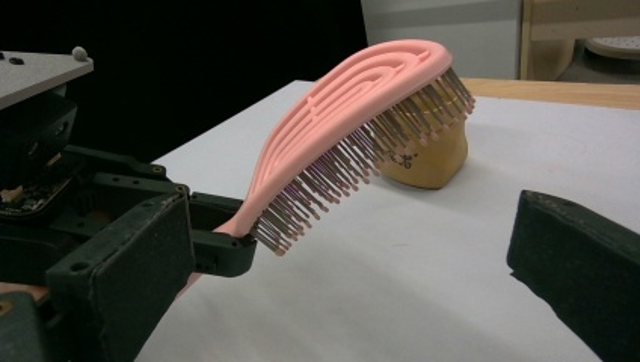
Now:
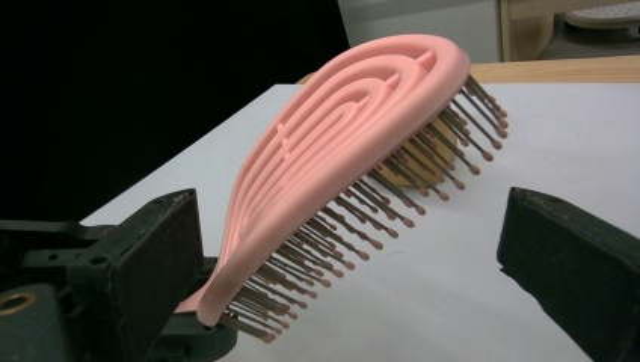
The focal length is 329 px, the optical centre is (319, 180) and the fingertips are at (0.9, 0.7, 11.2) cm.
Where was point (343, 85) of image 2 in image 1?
[363, 70]
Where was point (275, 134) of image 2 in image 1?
[306, 104]
